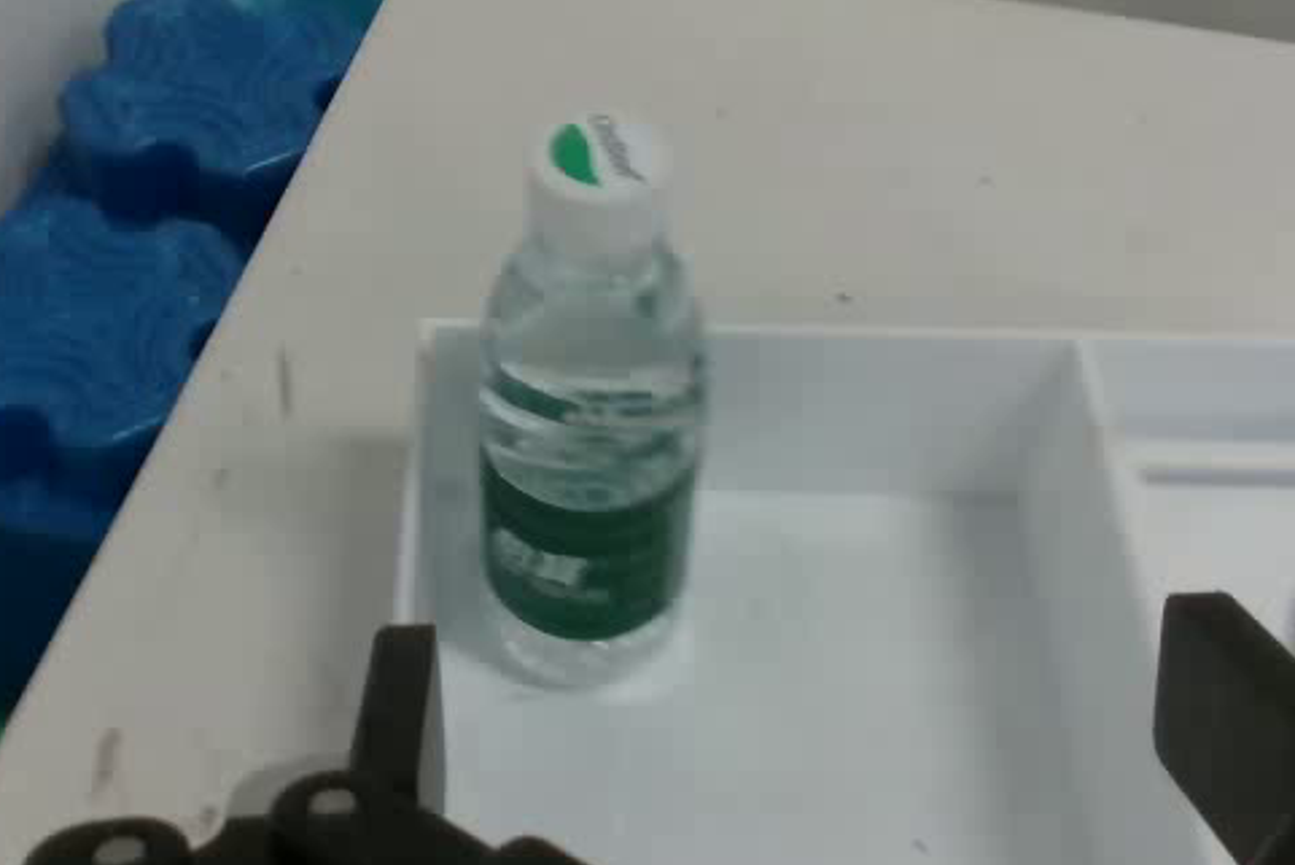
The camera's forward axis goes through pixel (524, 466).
**Write the position of the boxed bottle relative to the camera as x, y, z, in millimetres, using the axes x right, y up, z backward.**
(16, 13, -395)

